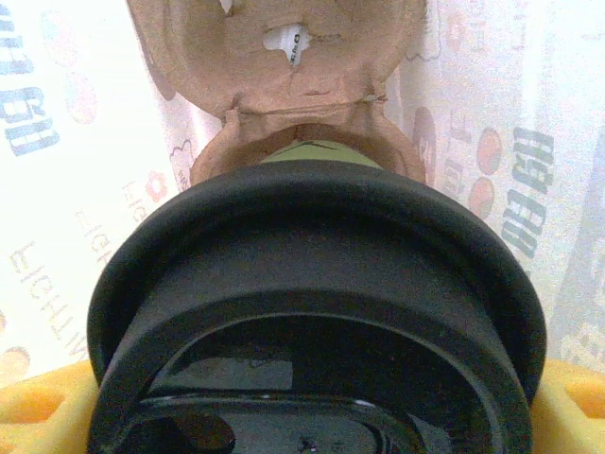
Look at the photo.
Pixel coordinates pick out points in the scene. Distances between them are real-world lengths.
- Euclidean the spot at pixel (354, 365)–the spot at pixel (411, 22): 5.2 inches
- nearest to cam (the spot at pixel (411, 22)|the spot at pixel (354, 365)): The spot at pixel (354, 365)
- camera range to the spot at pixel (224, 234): 2.6 inches
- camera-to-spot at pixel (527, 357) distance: 2.7 inches
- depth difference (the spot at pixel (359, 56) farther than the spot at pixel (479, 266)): 3.1 inches
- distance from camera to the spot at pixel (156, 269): 2.7 inches
